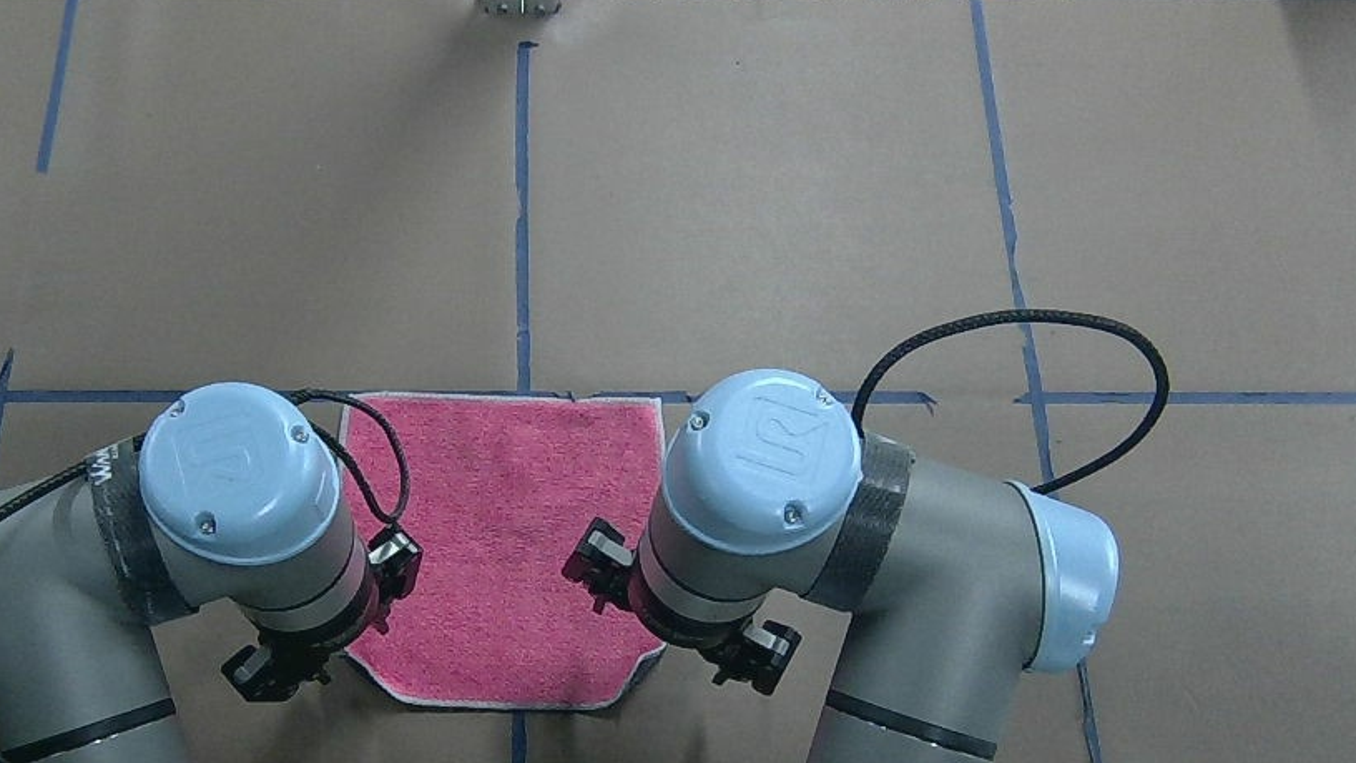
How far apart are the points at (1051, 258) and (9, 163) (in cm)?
86.3
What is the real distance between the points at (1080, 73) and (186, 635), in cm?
88.4
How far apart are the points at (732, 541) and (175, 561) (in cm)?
23.8
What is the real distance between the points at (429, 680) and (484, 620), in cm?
5.8
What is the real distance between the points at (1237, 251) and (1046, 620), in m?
0.64
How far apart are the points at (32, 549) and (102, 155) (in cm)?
60.0
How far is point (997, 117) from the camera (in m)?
0.99
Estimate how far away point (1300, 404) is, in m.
0.90
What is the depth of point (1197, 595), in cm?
84.7
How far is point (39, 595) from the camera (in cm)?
48.9
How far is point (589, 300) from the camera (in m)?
0.93
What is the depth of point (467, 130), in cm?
98.7
